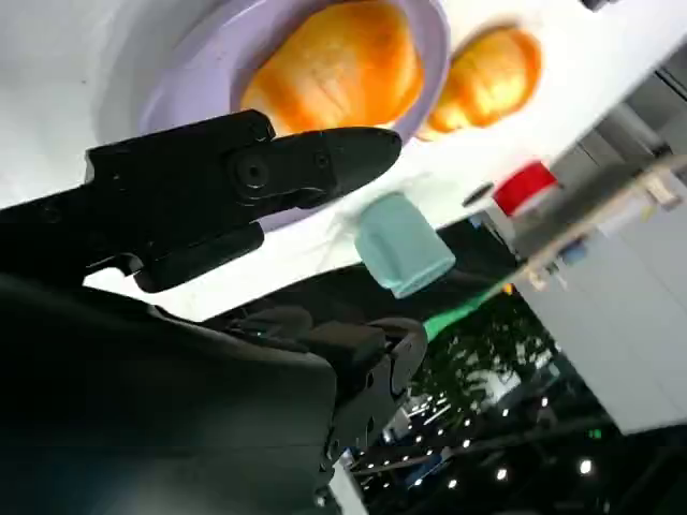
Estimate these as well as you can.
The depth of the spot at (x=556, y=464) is 4.20 m.
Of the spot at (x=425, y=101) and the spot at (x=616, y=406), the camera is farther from the spot at (x=616, y=406).
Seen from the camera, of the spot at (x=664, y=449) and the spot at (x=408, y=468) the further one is the spot at (x=408, y=468).
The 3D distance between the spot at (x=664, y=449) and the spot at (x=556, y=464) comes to 1.09 m.
